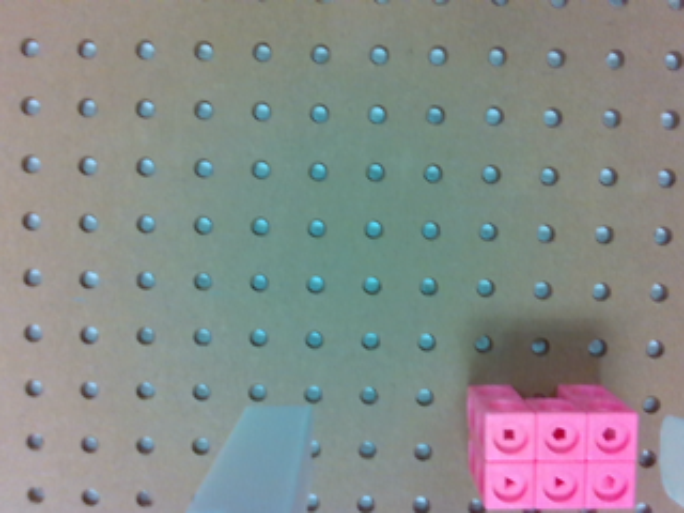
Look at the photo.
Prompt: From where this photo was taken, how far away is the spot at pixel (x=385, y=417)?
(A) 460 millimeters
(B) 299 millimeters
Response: B

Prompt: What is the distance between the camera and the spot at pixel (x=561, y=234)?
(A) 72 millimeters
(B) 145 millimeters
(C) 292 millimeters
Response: C

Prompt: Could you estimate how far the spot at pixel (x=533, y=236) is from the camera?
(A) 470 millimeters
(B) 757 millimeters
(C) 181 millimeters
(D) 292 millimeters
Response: D

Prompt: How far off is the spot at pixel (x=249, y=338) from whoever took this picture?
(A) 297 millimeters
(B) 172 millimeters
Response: A

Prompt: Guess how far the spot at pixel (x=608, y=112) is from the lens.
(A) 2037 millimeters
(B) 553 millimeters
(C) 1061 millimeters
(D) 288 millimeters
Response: D

